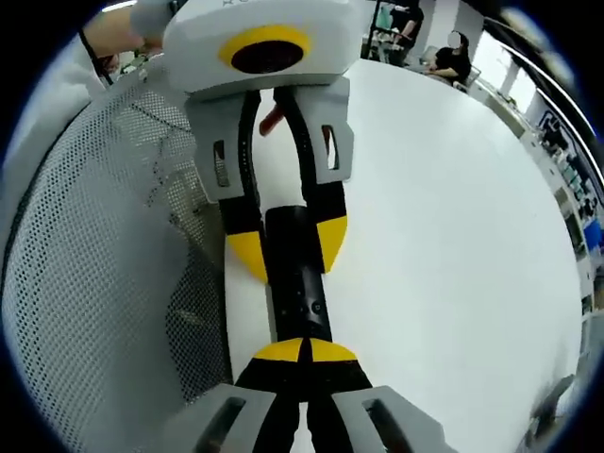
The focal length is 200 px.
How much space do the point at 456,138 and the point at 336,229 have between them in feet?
1.217

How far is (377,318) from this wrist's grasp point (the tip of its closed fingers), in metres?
0.055

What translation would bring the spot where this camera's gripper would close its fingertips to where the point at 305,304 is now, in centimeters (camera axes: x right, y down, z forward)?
(-1.0, -0.8, 1.5)

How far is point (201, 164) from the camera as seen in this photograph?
101 millimetres

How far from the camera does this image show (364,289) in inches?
6.24

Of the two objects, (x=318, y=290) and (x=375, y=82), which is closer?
(x=318, y=290)

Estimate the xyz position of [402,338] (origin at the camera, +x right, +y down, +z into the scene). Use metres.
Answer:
(0.085, 0.083, 0.140)

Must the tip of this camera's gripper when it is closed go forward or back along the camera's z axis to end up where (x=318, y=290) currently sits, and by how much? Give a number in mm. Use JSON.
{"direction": "forward", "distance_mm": 22}

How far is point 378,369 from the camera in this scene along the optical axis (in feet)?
0.425

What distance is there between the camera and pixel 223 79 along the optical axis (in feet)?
0.201

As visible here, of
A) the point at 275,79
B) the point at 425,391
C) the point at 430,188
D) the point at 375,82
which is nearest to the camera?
the point at 275,79

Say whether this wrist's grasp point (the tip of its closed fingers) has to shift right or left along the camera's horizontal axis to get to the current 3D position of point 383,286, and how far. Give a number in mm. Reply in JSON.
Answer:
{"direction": "right", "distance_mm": 58}

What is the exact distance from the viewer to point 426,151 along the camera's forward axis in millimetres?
238

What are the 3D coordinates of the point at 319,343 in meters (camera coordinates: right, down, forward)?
(0.009, 0.058, 0.102)

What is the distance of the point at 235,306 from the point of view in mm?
151

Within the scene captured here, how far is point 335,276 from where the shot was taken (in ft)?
0.535

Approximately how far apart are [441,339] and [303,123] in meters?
0.207

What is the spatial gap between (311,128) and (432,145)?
269 millimetres

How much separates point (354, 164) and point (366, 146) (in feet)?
0.144

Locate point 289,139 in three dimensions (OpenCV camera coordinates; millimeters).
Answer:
(-17, -130, 232)

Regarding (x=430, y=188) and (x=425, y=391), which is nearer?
(x=425, y=391)

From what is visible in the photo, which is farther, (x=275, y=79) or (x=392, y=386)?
(x=392, y=386)

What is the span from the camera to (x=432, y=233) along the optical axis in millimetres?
181

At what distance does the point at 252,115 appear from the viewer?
4.02 inches

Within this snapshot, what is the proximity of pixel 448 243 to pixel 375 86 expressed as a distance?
1.286 ft

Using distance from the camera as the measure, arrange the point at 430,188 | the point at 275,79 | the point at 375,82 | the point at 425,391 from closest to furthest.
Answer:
1. the point at 275,79
2. the point at 425,391
3. the point at 430,188
4. the point at 375,82

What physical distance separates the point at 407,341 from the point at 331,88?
7.58 inches
